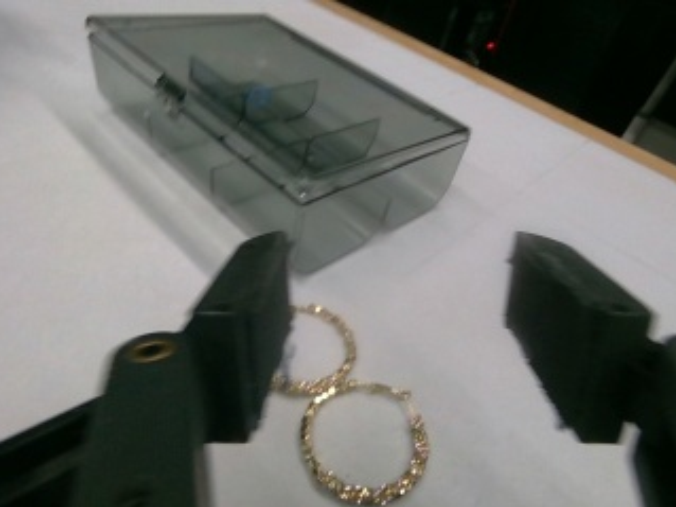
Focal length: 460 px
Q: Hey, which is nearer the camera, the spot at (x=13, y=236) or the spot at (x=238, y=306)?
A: The closer one is the spot at (x=238, y=306).
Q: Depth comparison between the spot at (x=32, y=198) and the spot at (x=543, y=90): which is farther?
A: Farther: the spot at (x=543, y=90)
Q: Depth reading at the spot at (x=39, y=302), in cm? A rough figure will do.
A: 18 cm, roughly.
